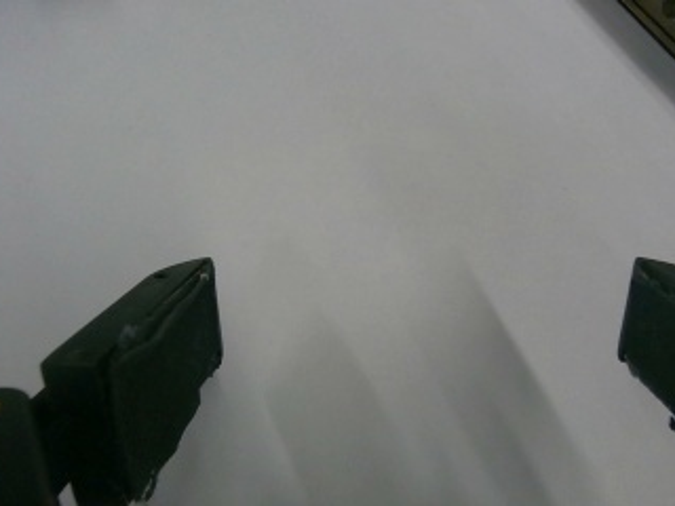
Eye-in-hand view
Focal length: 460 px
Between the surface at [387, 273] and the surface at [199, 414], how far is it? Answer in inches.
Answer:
~2.4 inches
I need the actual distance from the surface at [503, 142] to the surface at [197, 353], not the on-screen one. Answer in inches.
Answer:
~4.9 inches
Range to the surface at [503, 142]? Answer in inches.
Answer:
~6.2 inches
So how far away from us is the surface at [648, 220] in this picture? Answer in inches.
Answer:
~5.8 inches
